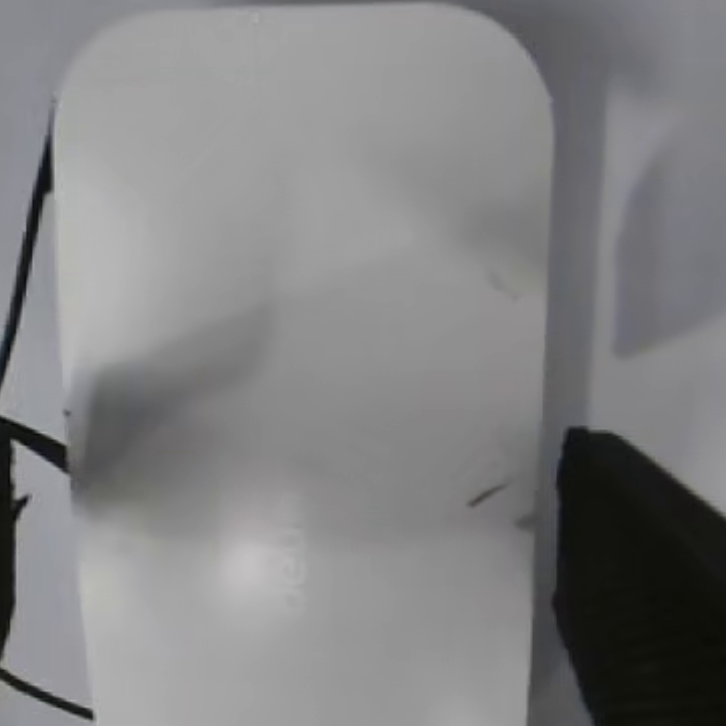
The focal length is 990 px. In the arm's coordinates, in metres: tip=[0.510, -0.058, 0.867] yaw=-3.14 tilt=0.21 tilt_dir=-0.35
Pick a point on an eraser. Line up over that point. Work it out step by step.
Eraser: at (295, 392)
Where the gripper would land: (283, 488)
Gap right in the picture ≈ 0.001 m
Gap up in the picture ≈ 0.012 m
Picture right, in the arm's axes = (cos(yaw), sin(yaw)) = (cos(-3.14), sin(-3.14)) = (-1.000, -0.002)
Picture up, in the arm's axes = (-sin(yaw), cos(yaw)) = (0.002, -1.000)
Move = gap right * picture right + gap up * picture up = 0.001 * (-1.000, -0.002) + 0.012 * (0.002, -1.000) = (-0.001, -0.012) m
New position = tip + move = (0.510, -0.058) + (-0.001, -0.012) = (0.509, -0.070) m
Length of the move = sqrt((-0.001)^2 + (-0.012)^2) = 0.012 m
Lined up already (within 0.02 m)? 0.012 < 0.02, so yes
